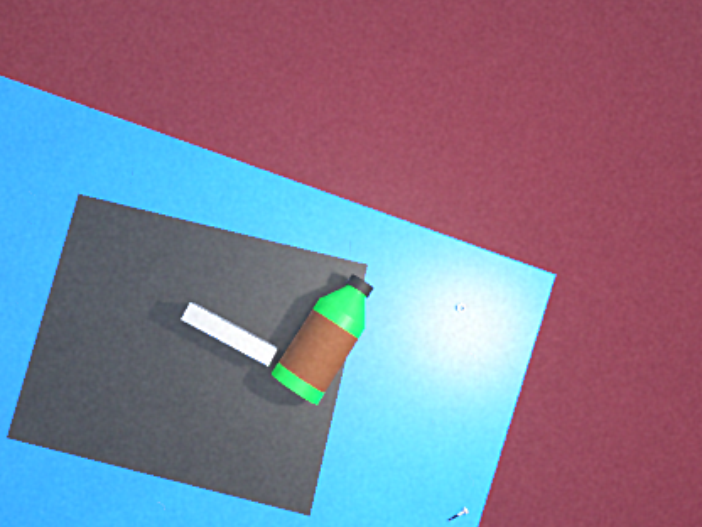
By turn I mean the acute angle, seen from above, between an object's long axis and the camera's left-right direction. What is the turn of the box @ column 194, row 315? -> 27 deg.
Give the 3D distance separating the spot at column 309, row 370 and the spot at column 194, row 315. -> 141 mm.
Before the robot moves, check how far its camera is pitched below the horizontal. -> 83 deg.
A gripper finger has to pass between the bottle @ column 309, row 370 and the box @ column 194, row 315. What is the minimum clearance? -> 7 mm.
